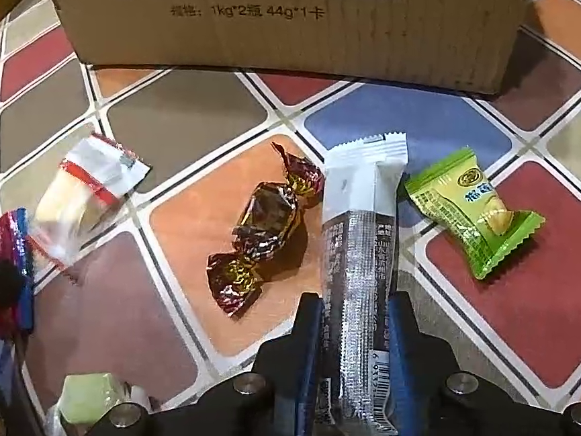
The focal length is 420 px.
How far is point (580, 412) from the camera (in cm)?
6.5
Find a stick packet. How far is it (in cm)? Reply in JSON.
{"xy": [364, 171], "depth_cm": 13.8}
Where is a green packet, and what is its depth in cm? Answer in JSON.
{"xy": [453, 193], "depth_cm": 14.2}
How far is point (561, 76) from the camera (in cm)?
19.3
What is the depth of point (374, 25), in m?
0.157
